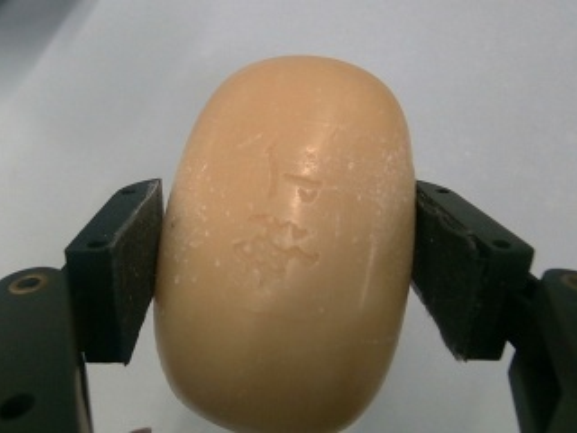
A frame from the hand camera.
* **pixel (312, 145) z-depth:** 8.5 cm
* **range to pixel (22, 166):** 17.6 cm
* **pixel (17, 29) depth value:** 18.6 cm
